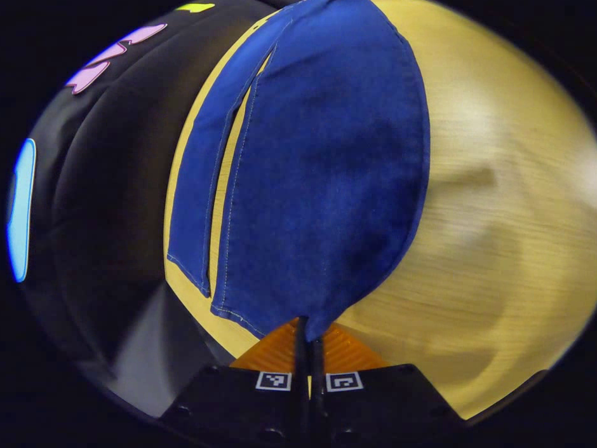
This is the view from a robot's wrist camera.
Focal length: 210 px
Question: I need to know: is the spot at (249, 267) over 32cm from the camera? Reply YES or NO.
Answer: NO

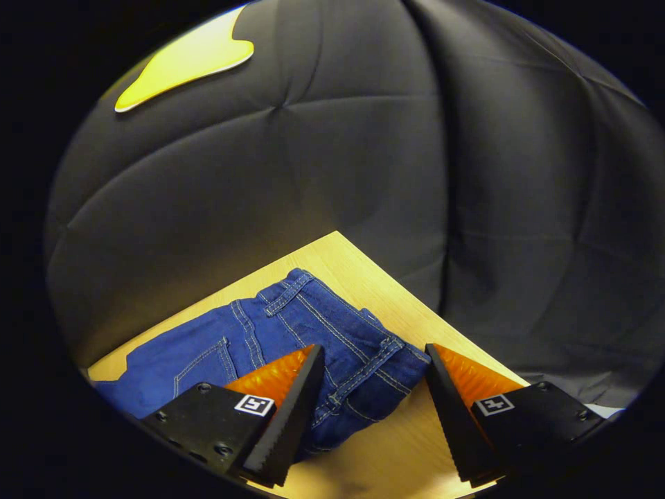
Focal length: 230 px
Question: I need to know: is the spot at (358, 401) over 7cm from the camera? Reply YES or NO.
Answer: YES

